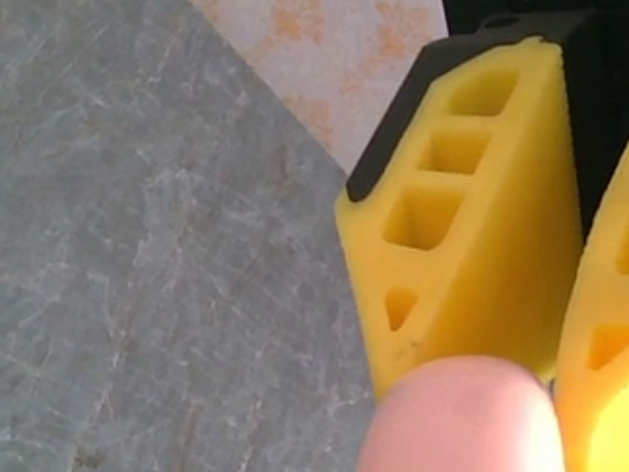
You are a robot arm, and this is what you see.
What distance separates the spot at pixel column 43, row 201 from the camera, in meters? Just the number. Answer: 0.432
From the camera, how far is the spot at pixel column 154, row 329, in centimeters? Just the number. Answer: 43.0
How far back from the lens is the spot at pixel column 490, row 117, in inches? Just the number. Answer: 4.4
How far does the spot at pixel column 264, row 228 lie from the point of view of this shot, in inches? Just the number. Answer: 21.4
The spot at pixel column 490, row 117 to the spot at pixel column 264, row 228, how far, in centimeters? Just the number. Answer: 43.6
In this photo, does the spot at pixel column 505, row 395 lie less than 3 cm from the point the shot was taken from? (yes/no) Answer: no
